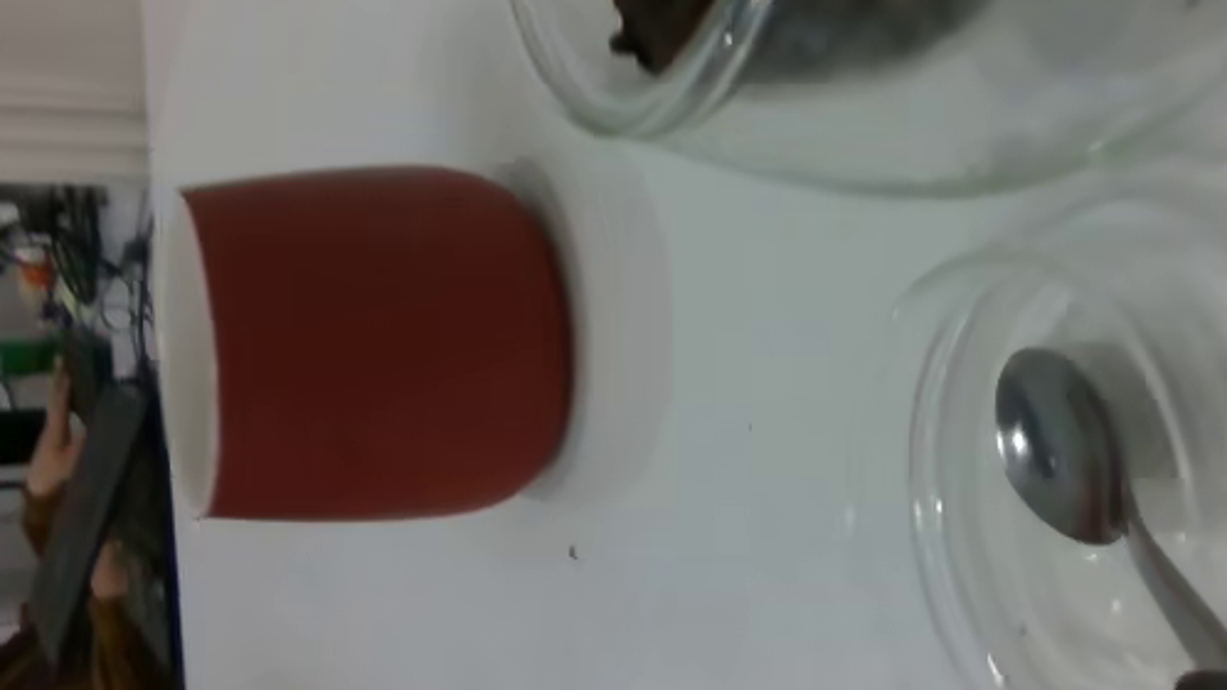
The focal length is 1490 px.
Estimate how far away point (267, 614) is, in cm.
74.8
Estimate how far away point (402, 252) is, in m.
0.360
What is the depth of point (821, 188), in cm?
28.0
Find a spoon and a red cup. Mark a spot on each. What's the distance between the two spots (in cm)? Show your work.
Spoon: pixel (1068, 449), depth ≈ 21.1 cm
Red cup: pixel (383, 346), depth ≈ 35.2 cm
Difference in the image plane ≈ 13.1 cm
Depth difference = 35.2 - 21.1 = 14.1 cm
Distance = sqrt(difference in the image plane^2 + depth difference^2) = sqrt(13.1^2 + 14.1^2) = 19.2 cm
